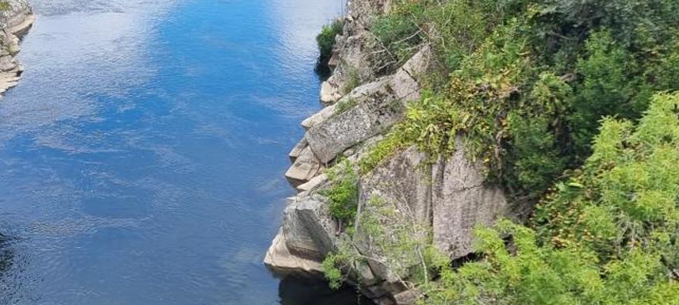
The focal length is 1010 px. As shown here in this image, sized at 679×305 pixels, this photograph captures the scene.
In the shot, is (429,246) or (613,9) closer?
(429,246)

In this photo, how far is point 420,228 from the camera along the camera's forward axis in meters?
24.3

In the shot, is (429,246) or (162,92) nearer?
(429,246)

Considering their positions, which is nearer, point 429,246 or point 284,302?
point 429,246

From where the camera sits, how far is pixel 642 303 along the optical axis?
1285 centimetres

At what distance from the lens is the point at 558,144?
80.8 ft

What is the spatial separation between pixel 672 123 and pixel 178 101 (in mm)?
23472

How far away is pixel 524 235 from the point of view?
15.2 m

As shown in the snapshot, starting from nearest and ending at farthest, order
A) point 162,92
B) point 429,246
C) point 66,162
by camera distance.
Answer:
point 429,246
point 66,162
point 162,92

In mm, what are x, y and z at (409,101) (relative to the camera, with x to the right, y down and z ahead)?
(1923, -1424, 28169)

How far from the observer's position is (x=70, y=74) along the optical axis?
39.6 meters

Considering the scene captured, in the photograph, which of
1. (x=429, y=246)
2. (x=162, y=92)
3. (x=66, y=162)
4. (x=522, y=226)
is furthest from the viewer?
(x=162, y=92)

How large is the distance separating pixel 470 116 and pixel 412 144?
5.19ft

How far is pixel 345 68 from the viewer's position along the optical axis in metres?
38.8

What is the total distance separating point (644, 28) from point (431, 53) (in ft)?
25.3

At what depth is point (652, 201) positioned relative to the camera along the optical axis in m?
13.9

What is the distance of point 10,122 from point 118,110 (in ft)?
12.5

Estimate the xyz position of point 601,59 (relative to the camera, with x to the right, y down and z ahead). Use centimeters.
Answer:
(594, -215, 2341)

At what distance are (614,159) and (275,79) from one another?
25481 millimetres

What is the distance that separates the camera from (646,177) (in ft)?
47.4

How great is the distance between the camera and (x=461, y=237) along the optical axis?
25.4 metres

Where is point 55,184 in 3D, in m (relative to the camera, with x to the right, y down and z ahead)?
(-8.70, 1.00, 30.45)

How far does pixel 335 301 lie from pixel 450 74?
23.7 feet
